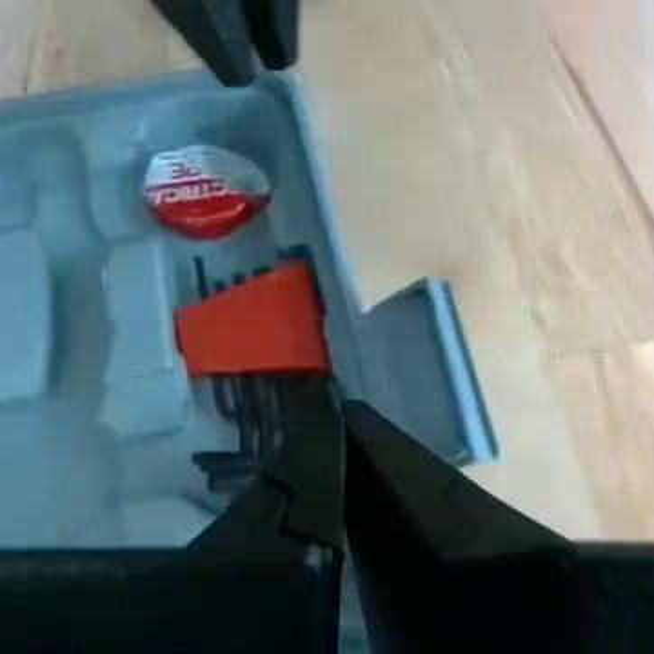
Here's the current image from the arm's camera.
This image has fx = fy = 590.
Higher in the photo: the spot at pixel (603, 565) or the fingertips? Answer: the fingertips
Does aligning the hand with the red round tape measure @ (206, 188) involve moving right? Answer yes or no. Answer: no
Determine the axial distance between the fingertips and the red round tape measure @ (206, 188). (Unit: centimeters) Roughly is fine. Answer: 6 centimeters
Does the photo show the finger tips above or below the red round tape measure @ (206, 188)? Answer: below
